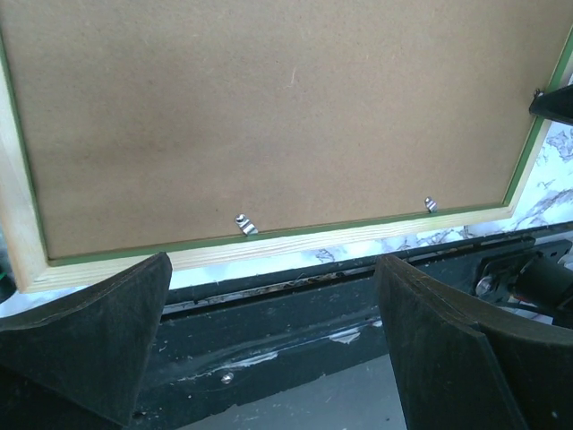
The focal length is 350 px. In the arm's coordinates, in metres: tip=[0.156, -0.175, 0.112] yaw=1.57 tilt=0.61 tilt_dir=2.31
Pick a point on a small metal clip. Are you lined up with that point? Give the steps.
Small metal clip: at (247, 227)
Going straight down, the gripper lands at: (208, 184)
Offset right in the picture ~ 0.025 m
Offset up in the picture ~ -0.039 m
Picture right, in the arm's axes = (cos(yaw), sin(yaw)) = (cos(1.57), sin(1.57)) = (0.001, 1.000)
Picture up, in the arm's axes = (-sin(yaw), cos(yaw)) = (-1.000, 0.001)
Move = offset right * picture right + offset up * picture up = 0.025 * (0.001, 1.000) + (-0.039) * (-1.000, 0.001) = (0.039, 0.025) m
Goal = tip + move = (0.156, -0.175) + (0.039, 0.025) = (0.195, -0.150) m
Distance to move = sqrt(0.039**2 + 0.025**2) = 0.046 m
Lined up (within 0.02 m)? 0.046 >= 0.02, so no
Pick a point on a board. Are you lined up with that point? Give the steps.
Board: at (162, 120)
Going straight down, the gripper lands at: (208, 184)
Offset right in the picture ~ -0.022 m
Offset up in the picture ~ 0.044 m
Picture right, in the arm's axes = (cos(yaw), sin(yaw)) = (cos(1.57), sin(1.57)) = (0.001, 1.000)
Picture up, in the arm's axes = (-sin(yaw), cos(yaw)) = (-1.000, 0.001)
Move = offset right * picture right + offset up * picture up = -0.022 * (0.001, 1.000) + 0.044 * (-1.000, 0.001) = (-0.044, -0.022) m
Goal = tip + move = (0.156, -0.175) + (-0.044, -0.022) = (0.112, -0.197) m
Distance to move = sqrt((-0.044)**2 + (-0.022)**2) = 0.049 m
Lined up (within 0.02 m)? 0.049 >= 0.02, so no
